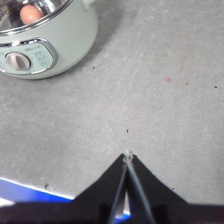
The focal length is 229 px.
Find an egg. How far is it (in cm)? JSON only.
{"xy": [30, 14], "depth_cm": 45.2}
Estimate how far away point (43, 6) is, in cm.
49.8
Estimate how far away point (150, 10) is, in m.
0.539
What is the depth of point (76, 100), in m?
0.449
